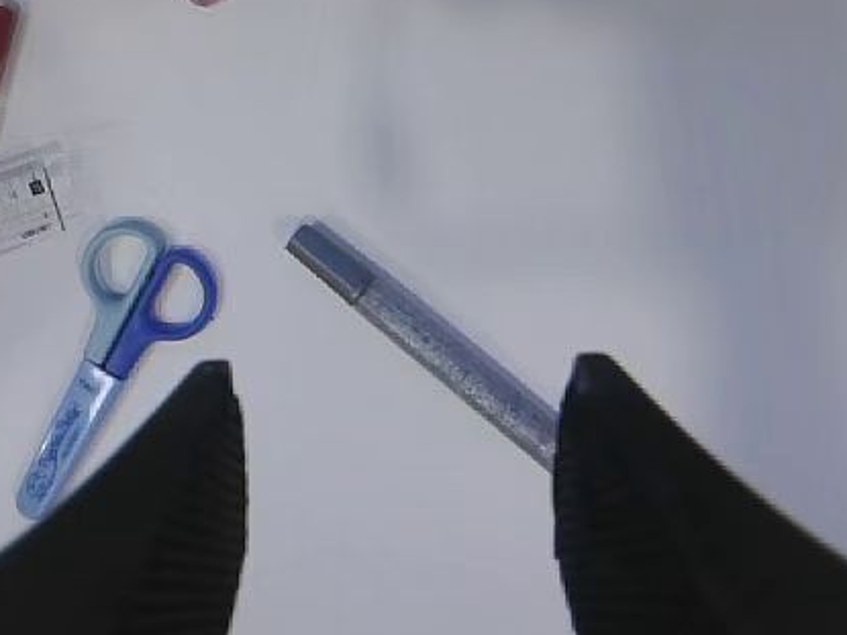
**Question:** In image terms, is the blue scissors left of the end effector? Yes or no?
**Answer:** yes

**Question:** is the silver pen left of the jaws
Yes or no?
**Answer:** no

**Question:** What distance is the blue scissors from the camera at?
**Answer:** 0.377 meters

